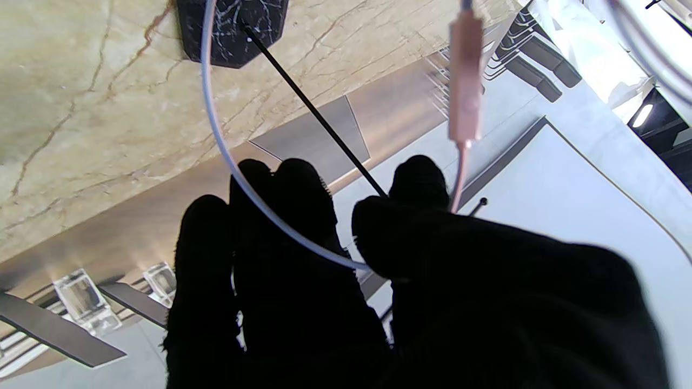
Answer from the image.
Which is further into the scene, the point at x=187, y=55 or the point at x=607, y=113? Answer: the point at x=607, y=113
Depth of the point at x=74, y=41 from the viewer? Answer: 18.1cm
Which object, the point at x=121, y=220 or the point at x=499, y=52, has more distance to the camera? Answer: the point at x=499, y=52
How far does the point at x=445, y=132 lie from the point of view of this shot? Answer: 69.3cm
